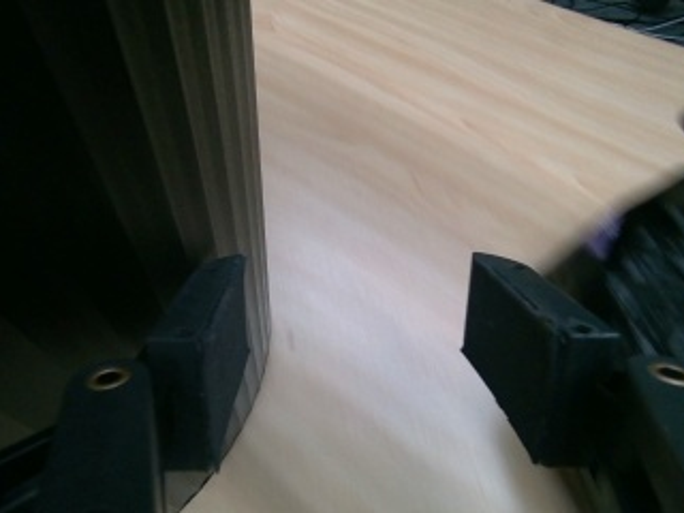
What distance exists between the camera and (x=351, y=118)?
0.975ft

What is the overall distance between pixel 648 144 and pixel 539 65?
3.77 inches

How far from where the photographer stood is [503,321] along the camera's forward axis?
0.285ft

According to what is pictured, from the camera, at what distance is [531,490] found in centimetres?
17.1

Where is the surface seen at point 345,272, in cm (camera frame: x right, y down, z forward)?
(0.1, 0.8, 22.6)

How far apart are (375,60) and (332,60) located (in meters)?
0.031

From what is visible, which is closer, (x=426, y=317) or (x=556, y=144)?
(x=426, y=317)

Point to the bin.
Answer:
(191, 161)

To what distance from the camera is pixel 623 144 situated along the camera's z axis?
0.288 m

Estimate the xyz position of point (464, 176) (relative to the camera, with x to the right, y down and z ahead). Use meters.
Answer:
(0.069, -0.045, 0.268)

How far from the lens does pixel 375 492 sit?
16.8 centimetres

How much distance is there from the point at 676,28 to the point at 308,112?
1915mm

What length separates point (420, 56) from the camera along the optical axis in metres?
0.343

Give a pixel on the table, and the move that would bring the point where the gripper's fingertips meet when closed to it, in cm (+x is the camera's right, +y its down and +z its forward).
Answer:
[417,137], offset (4.4, -7.9, 17.4)

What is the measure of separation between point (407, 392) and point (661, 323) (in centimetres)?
9.2

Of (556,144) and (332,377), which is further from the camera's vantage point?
(556,144)

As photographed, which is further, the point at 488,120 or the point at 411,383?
the point at 488,120

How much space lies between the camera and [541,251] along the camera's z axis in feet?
0.778

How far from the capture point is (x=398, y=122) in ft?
0.972
